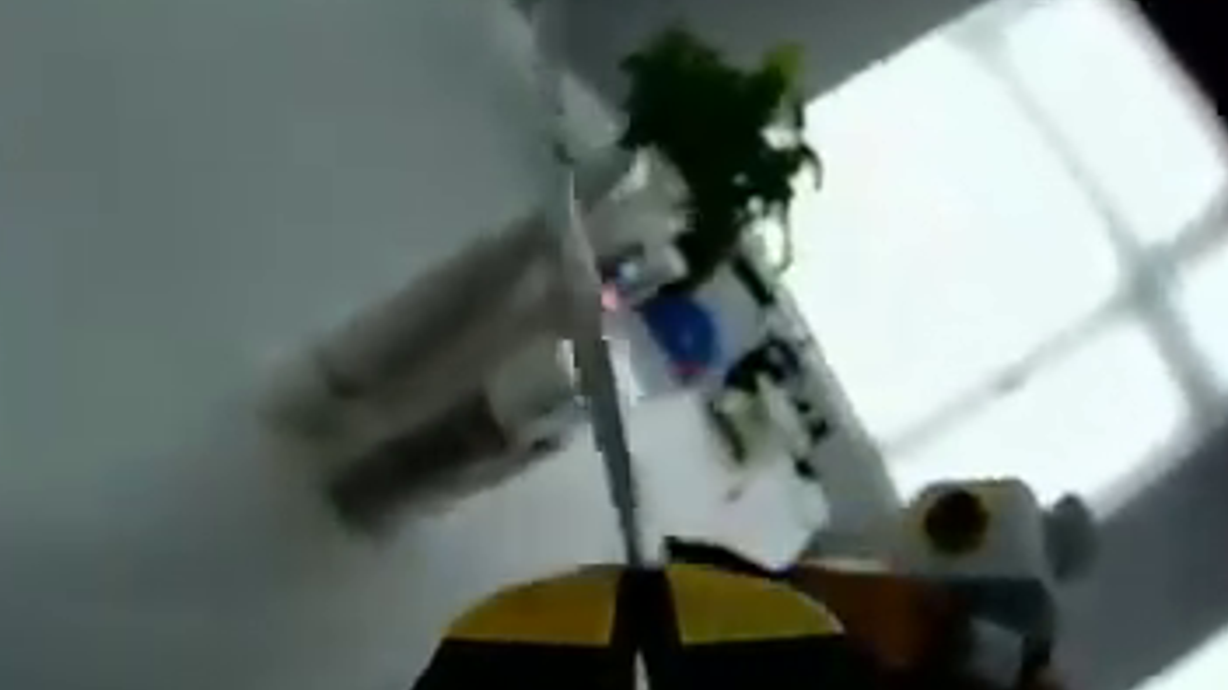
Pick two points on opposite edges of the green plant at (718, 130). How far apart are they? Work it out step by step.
True size ≈ 30.4 cm
Endpoints: (703, 44), (737, 241)
Apparent size = √((737 - 703)² + (241 - 44)²) = 200 px
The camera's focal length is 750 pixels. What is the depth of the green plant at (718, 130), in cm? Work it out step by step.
Distance from the camera = focal length × true size / apparent size = 750 × 30.4 / 200 = 114.0 cm
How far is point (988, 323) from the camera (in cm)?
215.6
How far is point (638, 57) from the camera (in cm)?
109.3
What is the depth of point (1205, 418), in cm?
182.3
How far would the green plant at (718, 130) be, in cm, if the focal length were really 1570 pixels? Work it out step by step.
Distance from the camera = focal length × true size / apparent size = 1570 × 30.4 / 200 = 238.6 cm
